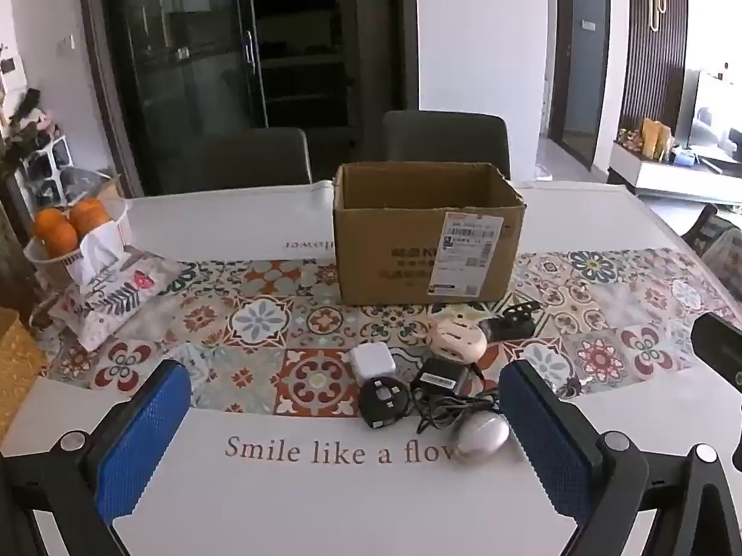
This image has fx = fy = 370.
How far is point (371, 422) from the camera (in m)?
0.355
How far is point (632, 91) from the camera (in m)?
1.980
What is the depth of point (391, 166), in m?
0.545
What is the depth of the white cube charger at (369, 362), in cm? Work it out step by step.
Actual span ≈ 4.6 cm
Edge pixels: (352, 367), (392, 356)
Span in pixels = √((392 - 352)² + (367 - 356)²) = 41 px
Distance = focal length · actual span / span in pixels = 370 · 4.6 / 41 = 41.5 cm
